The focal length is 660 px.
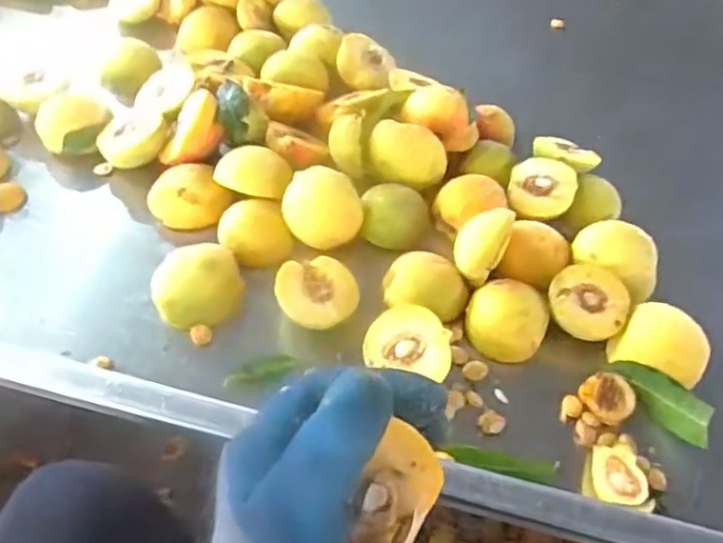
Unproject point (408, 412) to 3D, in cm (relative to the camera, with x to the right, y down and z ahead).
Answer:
(2.0, 6.1, 28.6)

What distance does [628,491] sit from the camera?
39.7 cm

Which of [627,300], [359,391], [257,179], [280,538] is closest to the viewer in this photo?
[280,538]

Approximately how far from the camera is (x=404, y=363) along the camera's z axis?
433 millimetres

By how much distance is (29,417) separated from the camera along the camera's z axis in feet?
2.92

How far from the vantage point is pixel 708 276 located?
1.723ft

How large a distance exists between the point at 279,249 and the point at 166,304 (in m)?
0.10

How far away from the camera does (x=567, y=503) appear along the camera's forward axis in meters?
0.36

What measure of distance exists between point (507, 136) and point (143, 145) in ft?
1.03

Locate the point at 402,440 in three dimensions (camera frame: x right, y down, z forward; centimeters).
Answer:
(1.7, 7.0, 27.7)

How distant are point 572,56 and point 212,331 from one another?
1.501ft

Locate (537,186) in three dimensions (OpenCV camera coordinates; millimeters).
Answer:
(142, -69, 539)

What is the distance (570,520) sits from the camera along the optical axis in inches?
13.89

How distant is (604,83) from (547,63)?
0.210 feet

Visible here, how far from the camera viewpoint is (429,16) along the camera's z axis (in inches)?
30.51

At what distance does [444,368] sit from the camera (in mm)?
425

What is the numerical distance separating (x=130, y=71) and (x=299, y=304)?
30.8 centimetres

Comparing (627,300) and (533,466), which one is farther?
(627,300)

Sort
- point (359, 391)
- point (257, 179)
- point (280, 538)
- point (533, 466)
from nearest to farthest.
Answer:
point (280, 538) < point (359, 391) < point (533, 466) < point (257, 179)

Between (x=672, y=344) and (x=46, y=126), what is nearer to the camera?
(x=672, y=344)

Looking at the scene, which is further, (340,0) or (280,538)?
(340,0)

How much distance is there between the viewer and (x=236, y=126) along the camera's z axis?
1.764 feet

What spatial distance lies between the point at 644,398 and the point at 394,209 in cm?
22.2
